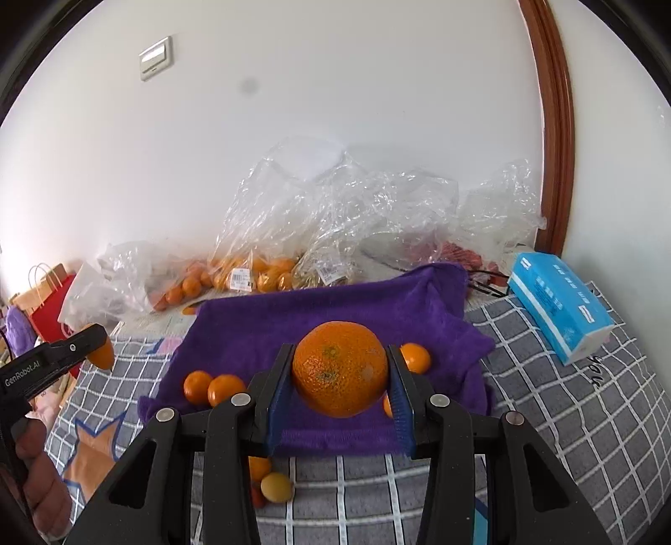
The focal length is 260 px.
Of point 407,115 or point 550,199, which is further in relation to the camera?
point 550,199

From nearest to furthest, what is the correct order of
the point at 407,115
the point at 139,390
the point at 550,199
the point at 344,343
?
the point at 344,343 < the point at 139,390 < the point at 407,115 < the point at 550,199

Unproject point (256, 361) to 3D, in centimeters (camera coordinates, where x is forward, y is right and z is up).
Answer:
(29.3, -10.1, -9.2)

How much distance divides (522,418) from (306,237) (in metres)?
0.392

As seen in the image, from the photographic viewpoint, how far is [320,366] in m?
0.093

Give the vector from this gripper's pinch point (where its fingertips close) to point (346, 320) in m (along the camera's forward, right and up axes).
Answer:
(0.203, 0.007, -0.008)

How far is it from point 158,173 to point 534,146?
0.795m

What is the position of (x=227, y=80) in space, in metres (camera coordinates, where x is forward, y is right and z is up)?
(0.323, -0.202, 0.370)

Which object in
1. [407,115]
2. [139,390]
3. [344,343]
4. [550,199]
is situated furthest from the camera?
[550,199]

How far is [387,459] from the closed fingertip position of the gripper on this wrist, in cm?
13.1

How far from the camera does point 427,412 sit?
0.229ft

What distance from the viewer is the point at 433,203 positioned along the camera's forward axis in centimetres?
28.7

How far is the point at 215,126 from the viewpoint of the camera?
14.61 inches

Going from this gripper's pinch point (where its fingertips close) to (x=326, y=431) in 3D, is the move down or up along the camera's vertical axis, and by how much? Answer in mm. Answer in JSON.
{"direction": "down", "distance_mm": 78}

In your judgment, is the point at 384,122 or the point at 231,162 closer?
the point at 384,122

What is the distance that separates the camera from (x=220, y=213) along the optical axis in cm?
46.1

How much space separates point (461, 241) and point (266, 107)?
0.409 metres

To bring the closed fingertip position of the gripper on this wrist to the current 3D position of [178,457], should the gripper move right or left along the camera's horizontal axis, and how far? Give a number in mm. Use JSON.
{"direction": "left", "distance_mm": 46}

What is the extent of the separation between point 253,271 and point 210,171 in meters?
0.225

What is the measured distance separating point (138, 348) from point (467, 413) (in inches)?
18.40

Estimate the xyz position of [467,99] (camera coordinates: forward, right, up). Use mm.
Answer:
(339, 233, 341)

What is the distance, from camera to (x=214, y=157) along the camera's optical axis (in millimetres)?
403

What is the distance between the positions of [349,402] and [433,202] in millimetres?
266

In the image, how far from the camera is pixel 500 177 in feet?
1.168

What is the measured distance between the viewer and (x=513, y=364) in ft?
0.760

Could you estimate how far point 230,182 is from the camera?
16.92 inches

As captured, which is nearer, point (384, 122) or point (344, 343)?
point (344, 343)
